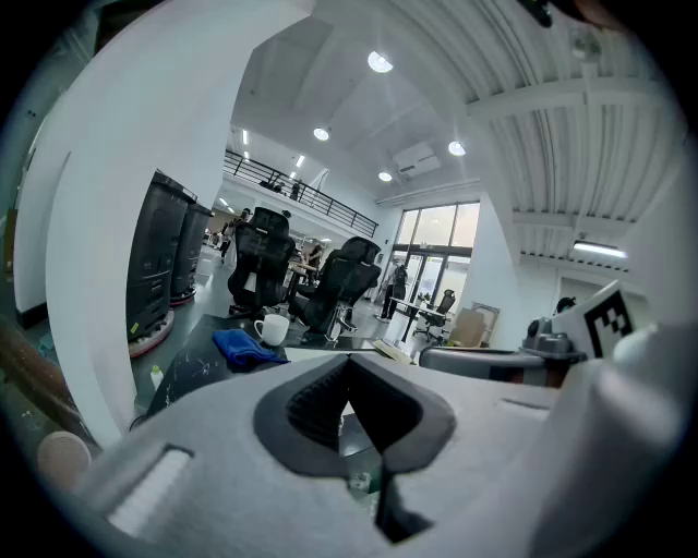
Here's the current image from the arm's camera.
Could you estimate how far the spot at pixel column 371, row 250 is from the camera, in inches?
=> 46.7 in.
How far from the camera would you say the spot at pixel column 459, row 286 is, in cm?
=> 449.5 cm.
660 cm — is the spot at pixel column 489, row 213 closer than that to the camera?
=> Yes.
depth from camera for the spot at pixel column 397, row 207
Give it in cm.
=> 695.9 cm.
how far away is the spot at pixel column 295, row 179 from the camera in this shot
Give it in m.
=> 5.591 m.
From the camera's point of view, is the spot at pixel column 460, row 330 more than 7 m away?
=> No.
